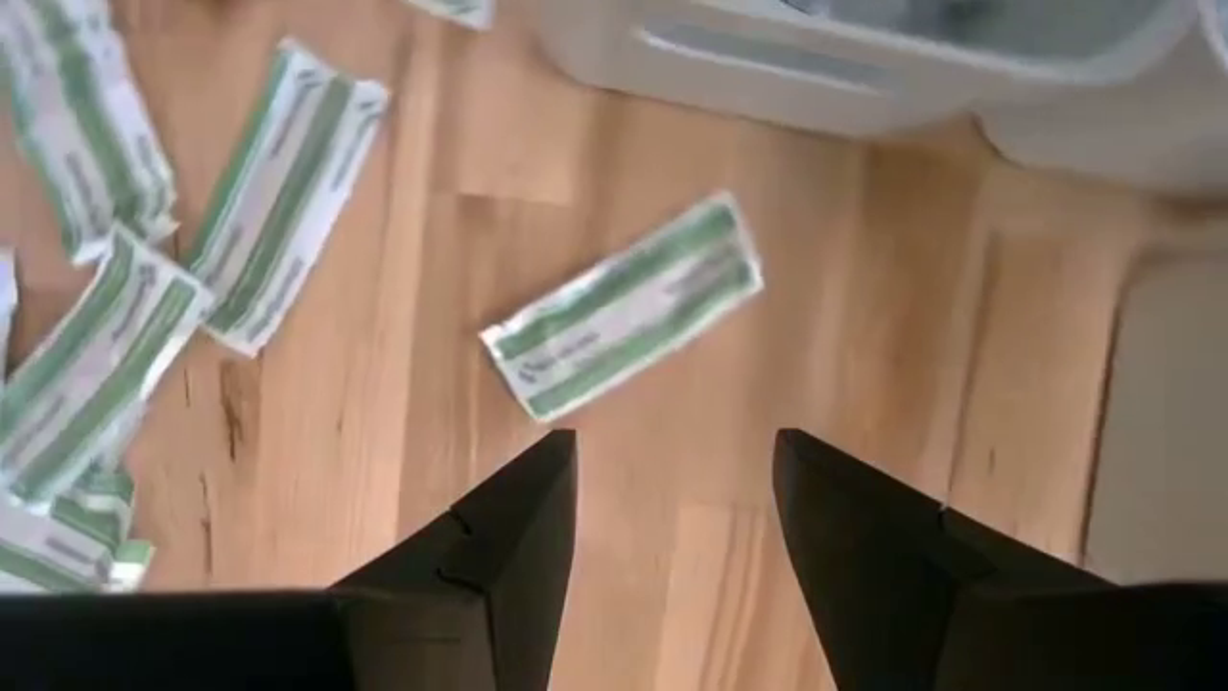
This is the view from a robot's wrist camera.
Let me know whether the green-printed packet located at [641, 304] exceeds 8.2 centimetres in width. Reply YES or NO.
NO
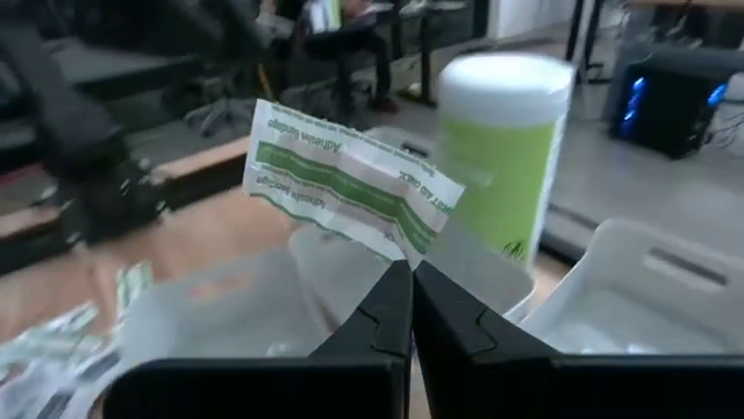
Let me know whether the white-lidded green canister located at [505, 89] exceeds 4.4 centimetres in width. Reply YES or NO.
YES
